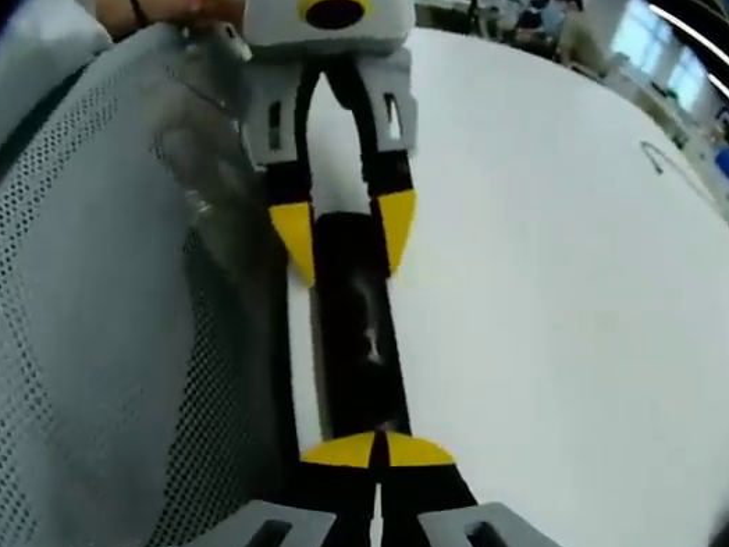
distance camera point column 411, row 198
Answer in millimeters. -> around 151 mm
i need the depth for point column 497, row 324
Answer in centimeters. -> around 17 cm
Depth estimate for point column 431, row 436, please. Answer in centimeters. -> around 13 cm
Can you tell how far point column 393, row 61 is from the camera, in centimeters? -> around 13 cm
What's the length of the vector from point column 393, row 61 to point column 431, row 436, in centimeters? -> around 20 cm
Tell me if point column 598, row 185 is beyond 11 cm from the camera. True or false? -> true
